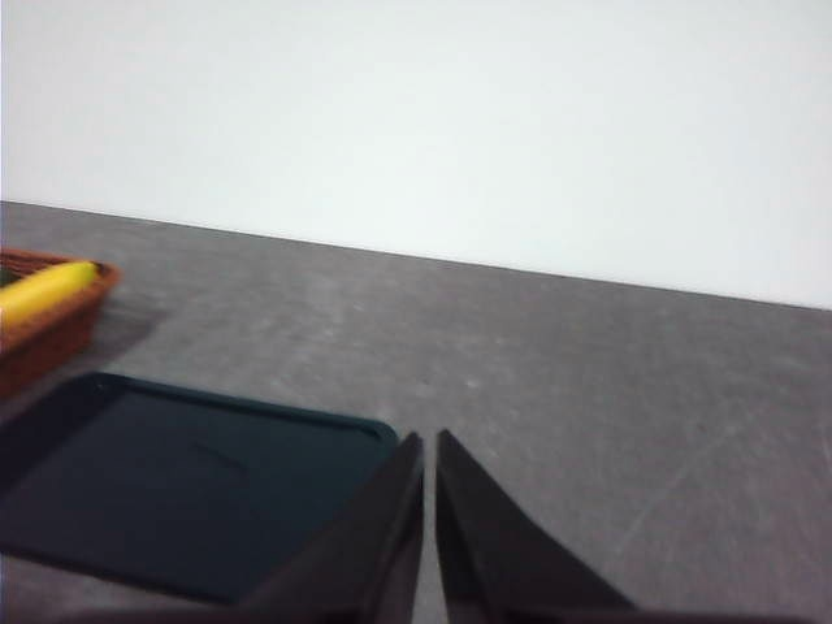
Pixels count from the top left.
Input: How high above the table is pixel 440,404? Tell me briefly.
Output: Its height is 0.000 meters.
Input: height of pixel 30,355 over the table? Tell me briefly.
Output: It's 0.030 meters up.
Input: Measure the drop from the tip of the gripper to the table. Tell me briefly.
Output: The drop is 0.203 meters.
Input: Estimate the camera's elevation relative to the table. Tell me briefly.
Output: The camera is at 0.285 meters.
